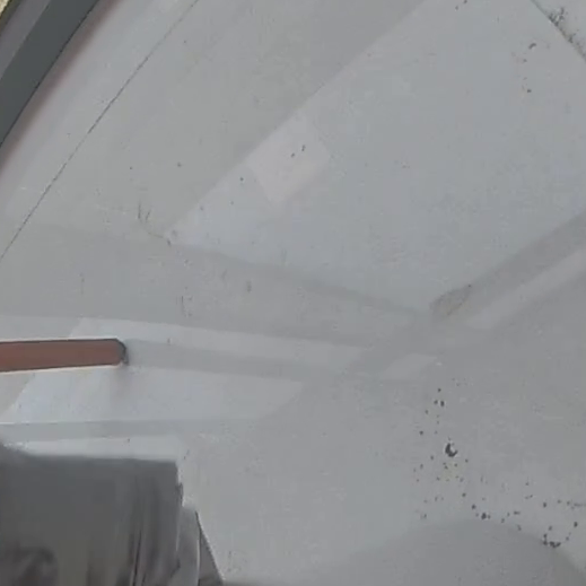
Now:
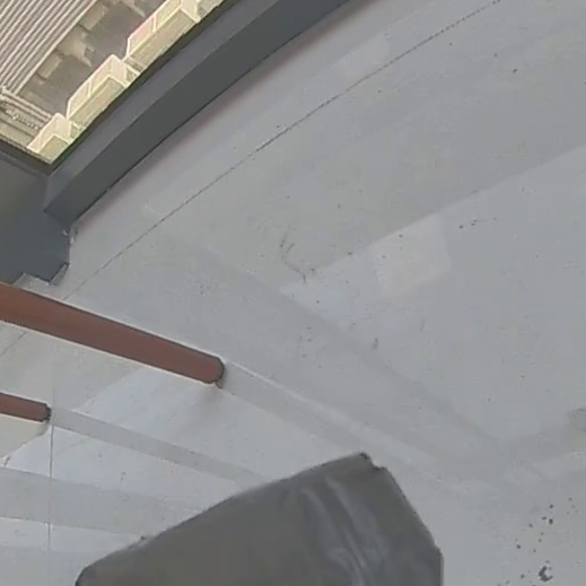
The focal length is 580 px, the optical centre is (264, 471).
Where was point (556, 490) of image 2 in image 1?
[438, 374]
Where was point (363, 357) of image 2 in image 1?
[239, 300]
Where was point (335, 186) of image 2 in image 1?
[170, 145]
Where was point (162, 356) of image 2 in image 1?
[60, 356]
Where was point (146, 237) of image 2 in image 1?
[14, 241]
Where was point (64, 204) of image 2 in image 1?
out of view
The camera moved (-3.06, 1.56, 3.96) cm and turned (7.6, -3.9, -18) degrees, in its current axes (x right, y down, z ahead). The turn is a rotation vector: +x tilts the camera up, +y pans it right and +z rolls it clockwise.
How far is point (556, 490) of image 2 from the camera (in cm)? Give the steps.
Match in image 1: (438, 374)
Lens distortion: too large to triangulate
Estimated depth ≈ 34.3 cm
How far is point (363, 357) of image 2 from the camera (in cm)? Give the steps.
Match in image 1: (239, 300)
Lens distortion: small
Corrected for the turn = (239, 300) rotated by (-7.6, 3.9, 18) degrees = (319, 386)
Disparity in x = 319 - 363 = -44 px
Pixels from centre = 319 - 264 = 55 px
Depth = (focal length * move right - pixels from centre * move ahead) / disparity = (580 * (-3.06) - 55 * 3.96) / (-44) = (-1774.8 - 217.8) / (-44) = -1992.6 / (-44) = 45.3 cm
